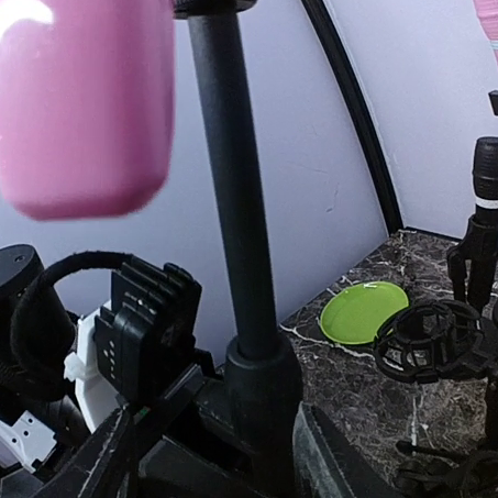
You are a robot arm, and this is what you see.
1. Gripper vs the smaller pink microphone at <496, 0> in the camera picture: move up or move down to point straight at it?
Up, as the camera sees it.
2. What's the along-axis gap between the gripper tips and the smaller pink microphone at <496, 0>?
About 20.3 cm, forward only.
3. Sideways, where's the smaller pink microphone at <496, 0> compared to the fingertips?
Around 22.7 cm to the right.
